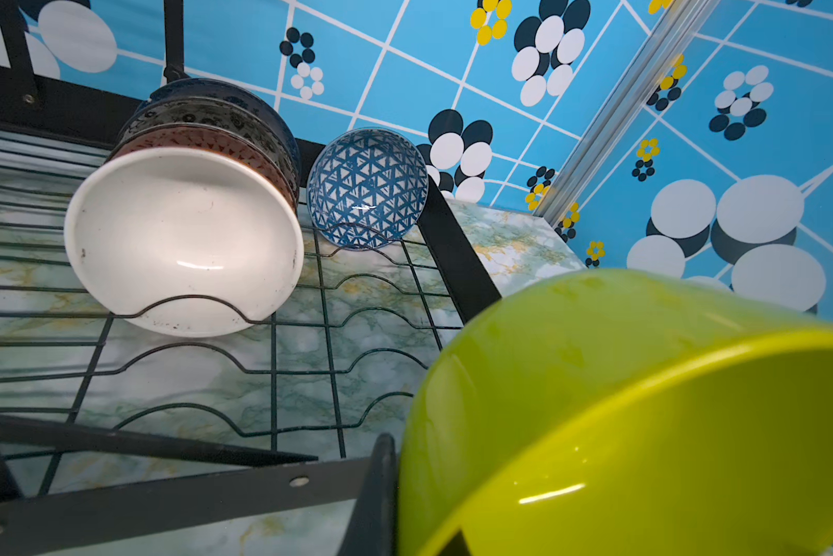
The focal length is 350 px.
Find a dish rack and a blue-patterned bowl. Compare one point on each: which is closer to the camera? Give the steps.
Dish rack: at (49, 385), depth ~ 18.7 cm
Blue-patterned bowl: at (368, 181), depth ~ 36.5 cm
Compare the depths: 18.7 < 36.5
Closer to the camera: dish rack
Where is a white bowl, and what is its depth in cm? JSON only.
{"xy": [177, 224], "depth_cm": 22.9}
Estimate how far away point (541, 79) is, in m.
0.502
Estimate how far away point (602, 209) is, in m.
0.594
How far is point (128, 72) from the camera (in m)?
0.353
